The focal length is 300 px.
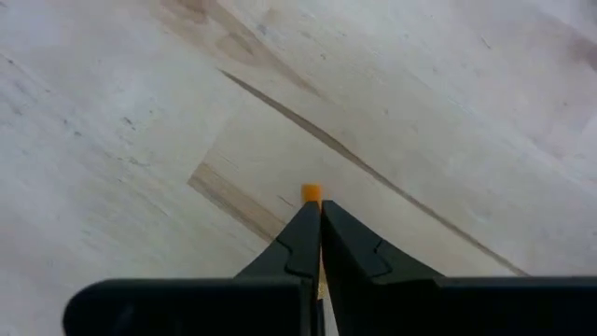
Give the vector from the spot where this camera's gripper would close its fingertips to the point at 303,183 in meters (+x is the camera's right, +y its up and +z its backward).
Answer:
(-0.008, 0.012, -0.009)

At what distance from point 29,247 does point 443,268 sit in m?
0.166

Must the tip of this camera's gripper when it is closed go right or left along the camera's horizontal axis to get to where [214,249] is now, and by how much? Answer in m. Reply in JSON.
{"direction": "left", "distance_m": 0.043}

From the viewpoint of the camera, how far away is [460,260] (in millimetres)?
113

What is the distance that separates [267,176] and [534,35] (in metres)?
0.115

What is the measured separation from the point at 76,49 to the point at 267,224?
0.108m

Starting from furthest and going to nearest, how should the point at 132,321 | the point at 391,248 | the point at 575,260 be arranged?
the point at 575,260, the point at 391,248, the point at 132,321

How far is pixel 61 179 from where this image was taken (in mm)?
125

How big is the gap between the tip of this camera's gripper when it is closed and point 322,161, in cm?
2.2

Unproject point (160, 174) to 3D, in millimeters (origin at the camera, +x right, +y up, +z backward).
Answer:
(-55, -3, -122)

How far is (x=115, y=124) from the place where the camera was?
0.124 metres

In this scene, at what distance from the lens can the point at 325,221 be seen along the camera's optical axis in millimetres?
89

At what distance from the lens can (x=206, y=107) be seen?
122mm

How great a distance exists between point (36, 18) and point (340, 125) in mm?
136

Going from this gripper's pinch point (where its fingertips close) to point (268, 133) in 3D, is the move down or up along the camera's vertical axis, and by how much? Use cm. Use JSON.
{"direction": "up", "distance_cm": 3.2}

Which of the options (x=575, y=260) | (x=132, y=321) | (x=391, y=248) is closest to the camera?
(x=132, y=321)

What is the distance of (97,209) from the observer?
123 millimetres

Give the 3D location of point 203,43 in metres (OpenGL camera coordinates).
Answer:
(-0.038, 0.050, -0.123)

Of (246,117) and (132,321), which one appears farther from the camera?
(246,117)

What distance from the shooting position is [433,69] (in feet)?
0.381

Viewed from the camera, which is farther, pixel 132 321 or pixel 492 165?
pixel 492 165

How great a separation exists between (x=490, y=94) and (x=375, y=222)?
0.065 meters

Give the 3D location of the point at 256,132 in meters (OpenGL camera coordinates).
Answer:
(-0.016, 0.013, -0.120)

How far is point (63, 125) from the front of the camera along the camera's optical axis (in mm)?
125

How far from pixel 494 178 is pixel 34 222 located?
7.24 inches

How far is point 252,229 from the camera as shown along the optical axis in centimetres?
11.9

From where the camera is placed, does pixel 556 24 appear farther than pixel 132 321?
Yes
